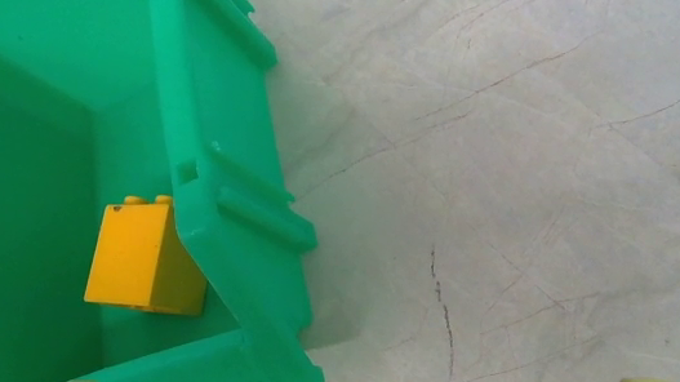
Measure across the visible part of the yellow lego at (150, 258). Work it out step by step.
Physical size ≈ 4.5 cm
Edges: (142, 310), (161, 195)
Apparent size = √((161 − 142)² + (310 − 195)²) = 117 px
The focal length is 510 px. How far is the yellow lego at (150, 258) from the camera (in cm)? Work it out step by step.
Distance from the camera = focal length × physical size / apparent size = 510 × 4.5 / 117 = 19.6 cm
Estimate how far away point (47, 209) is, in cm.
22.2
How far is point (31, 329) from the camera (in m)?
0.20
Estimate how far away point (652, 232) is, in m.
0.16
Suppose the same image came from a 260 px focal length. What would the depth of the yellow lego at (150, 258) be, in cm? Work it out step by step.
Distance from the camera = focal length × physical size / apparent size = 260 × 4.5 / 117 = 10.0 cm
